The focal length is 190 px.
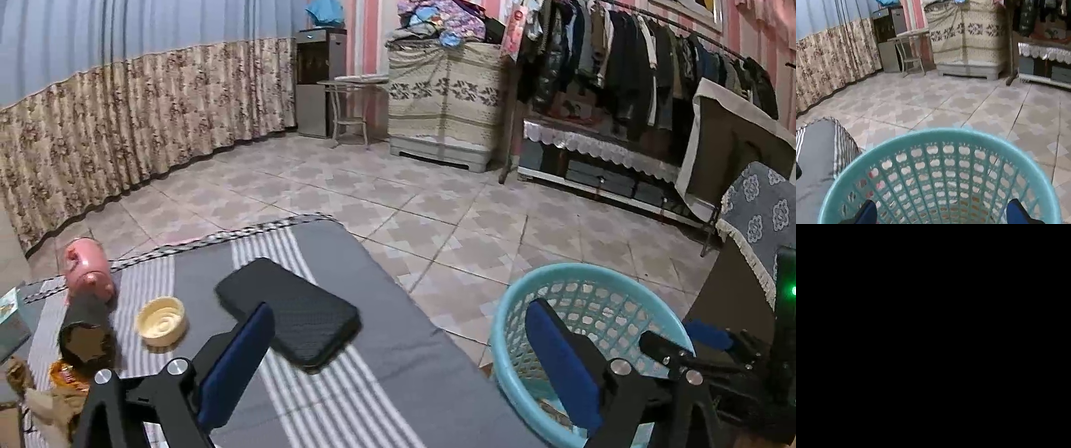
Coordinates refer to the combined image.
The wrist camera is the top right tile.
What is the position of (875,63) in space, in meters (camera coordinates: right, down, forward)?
(-0.953, -0.825, 2.968)

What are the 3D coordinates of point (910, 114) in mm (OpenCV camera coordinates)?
(-182, 16, 1478)

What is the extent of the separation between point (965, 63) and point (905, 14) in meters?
1.420

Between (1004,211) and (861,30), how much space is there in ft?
9.982

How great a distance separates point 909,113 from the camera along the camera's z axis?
150.6 cm

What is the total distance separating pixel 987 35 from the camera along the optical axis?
1.707 metres

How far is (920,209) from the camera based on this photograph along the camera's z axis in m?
0.306

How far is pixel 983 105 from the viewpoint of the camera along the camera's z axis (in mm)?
1416

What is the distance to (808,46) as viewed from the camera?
6.722 feet

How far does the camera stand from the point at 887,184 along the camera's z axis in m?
0.260

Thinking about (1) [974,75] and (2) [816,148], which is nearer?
(2) [816,148]

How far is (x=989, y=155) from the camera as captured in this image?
237 mm

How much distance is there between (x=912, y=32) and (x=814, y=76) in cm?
144.5

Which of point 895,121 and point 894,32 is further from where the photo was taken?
point 894,32

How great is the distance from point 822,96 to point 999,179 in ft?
8.980

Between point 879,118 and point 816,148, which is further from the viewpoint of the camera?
point 879,118

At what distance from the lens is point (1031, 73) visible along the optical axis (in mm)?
1701

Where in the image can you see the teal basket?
[842, 217]
